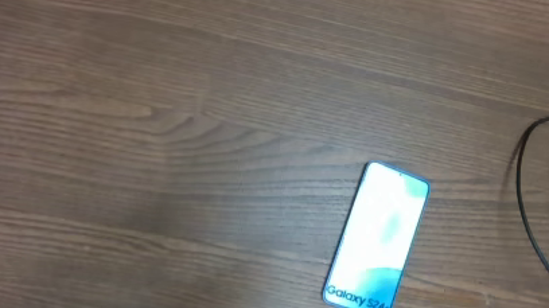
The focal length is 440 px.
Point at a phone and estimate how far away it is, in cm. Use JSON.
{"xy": [386, 210], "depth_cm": 46.8}
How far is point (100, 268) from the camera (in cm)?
41.7
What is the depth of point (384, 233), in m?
0.466
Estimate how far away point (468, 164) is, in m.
0.498
